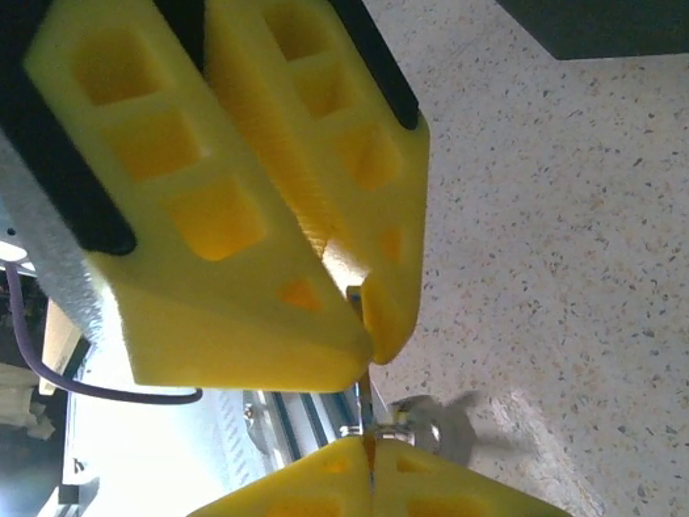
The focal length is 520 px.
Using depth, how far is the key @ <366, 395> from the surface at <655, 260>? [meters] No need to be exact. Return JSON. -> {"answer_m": 0.17}
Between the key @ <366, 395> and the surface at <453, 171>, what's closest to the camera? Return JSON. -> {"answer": "key @ <366, 395>"}
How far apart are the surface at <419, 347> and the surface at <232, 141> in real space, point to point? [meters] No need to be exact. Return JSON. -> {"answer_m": 0.24}
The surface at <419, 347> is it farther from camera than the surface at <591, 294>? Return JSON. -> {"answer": true}
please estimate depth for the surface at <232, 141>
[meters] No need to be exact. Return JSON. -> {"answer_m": 0.07}
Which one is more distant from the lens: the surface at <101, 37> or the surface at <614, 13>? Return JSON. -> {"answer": "surface at <614, 13>"}
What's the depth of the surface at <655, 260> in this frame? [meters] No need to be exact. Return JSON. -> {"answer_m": 0.20}
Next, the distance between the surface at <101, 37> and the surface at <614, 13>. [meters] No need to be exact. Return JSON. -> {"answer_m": 0.22}
